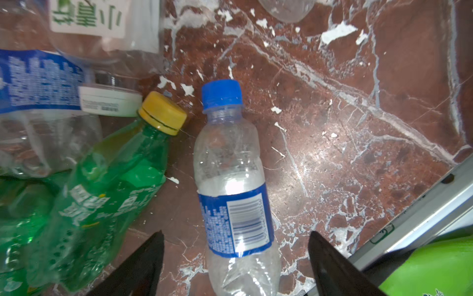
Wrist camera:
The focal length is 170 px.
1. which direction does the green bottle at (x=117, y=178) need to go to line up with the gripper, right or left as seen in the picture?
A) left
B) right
B) right
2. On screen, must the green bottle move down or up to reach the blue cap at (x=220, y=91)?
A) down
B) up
B) up
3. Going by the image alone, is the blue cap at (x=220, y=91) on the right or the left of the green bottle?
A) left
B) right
B) right
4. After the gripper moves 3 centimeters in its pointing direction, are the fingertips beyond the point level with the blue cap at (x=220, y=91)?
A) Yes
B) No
B) No
